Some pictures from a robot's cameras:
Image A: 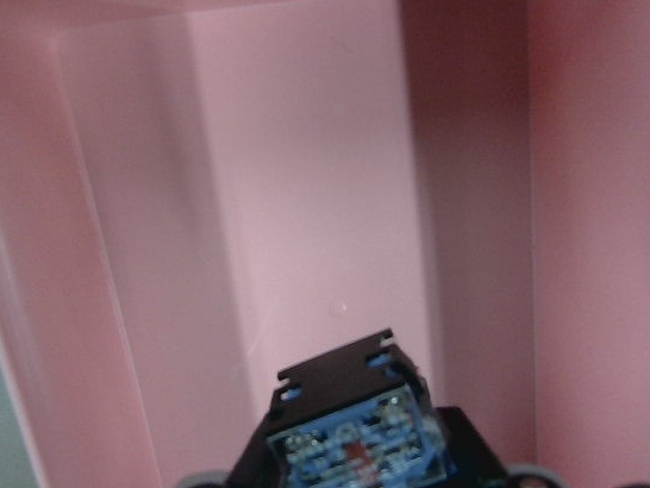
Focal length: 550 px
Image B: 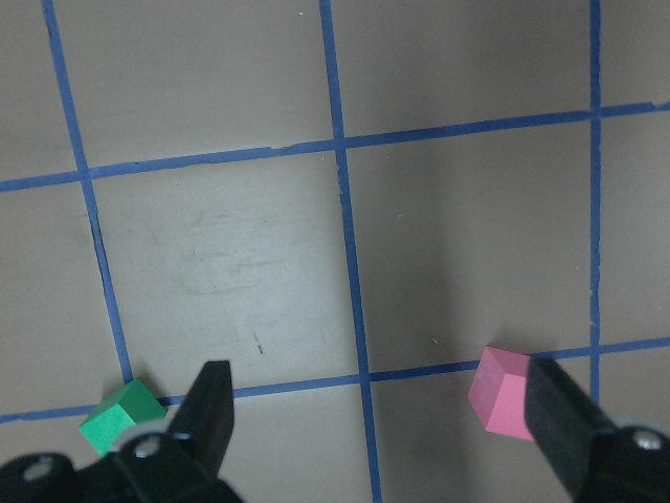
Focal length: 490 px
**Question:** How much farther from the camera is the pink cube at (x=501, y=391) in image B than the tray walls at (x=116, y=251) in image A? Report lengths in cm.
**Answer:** 17.7 cm

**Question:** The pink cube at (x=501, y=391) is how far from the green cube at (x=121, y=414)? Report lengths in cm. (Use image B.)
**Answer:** about 35.0 cm

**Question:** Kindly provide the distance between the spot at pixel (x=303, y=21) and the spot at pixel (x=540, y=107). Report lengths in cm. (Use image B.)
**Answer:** about 22.9 cm

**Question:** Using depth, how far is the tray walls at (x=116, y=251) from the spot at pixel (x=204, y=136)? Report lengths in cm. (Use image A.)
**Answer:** about 7.1 cm

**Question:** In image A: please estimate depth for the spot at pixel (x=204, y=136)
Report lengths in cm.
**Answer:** about 26.0 cm

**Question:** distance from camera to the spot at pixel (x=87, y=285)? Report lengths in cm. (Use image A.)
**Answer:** about 24.6 cm

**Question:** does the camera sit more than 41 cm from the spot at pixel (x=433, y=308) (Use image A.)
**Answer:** no

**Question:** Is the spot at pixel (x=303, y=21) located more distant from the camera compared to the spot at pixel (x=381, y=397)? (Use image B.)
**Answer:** no

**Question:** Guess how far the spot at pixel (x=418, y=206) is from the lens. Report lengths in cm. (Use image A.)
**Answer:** about 28.1 cm

